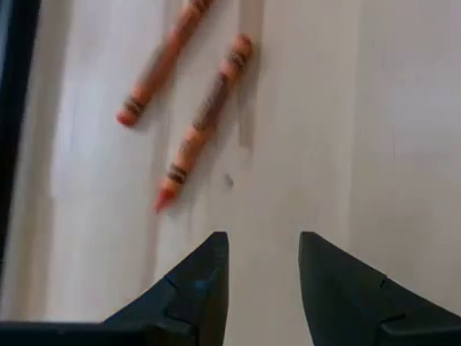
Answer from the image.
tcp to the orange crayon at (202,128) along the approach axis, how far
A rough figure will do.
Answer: 76 millimetres
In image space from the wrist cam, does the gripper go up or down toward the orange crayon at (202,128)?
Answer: Up
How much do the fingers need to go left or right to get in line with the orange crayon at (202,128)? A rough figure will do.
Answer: 25 millimetres left
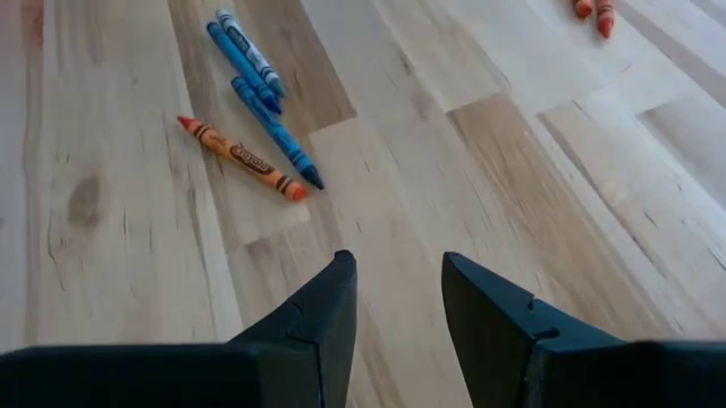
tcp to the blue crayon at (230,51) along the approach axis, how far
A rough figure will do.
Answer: 152 millimetres
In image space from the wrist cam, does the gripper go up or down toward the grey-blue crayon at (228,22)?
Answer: Up
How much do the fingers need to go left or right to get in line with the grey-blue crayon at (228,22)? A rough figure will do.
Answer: 104 millimetres left
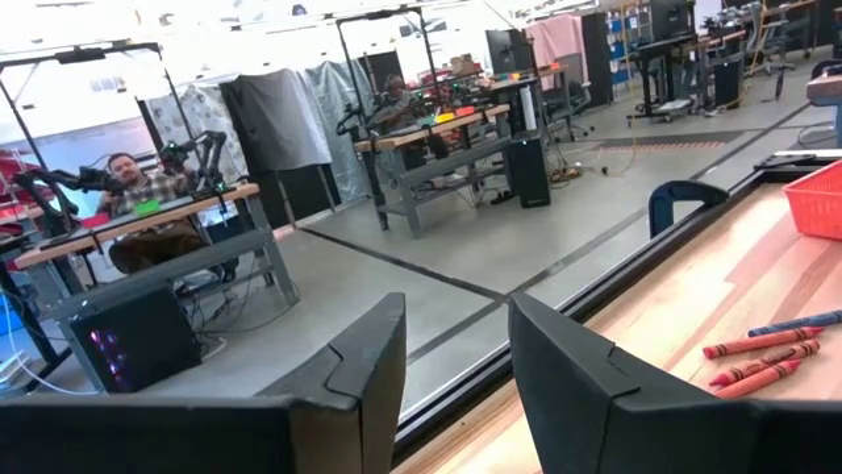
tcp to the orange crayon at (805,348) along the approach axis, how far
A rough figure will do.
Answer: 176 millimetres
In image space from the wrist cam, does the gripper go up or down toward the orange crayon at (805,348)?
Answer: Down
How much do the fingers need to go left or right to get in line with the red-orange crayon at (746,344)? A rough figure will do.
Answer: 247 millimetres right
